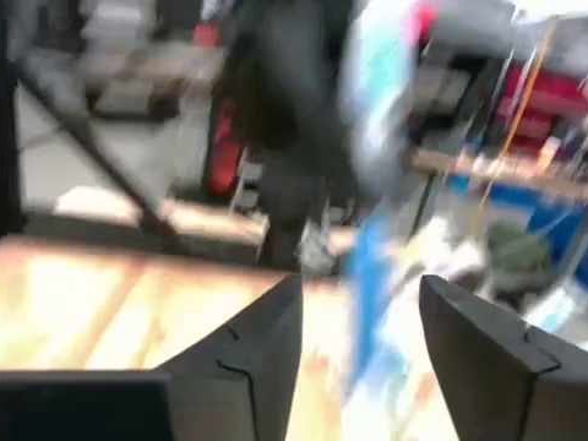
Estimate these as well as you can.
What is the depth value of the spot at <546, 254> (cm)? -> 279.7cm
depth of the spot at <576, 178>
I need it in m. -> 2.320m
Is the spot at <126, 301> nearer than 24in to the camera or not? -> Yes
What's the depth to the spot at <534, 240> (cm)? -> 278.7cm
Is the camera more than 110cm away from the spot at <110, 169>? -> No
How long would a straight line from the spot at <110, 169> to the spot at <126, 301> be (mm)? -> 166mm
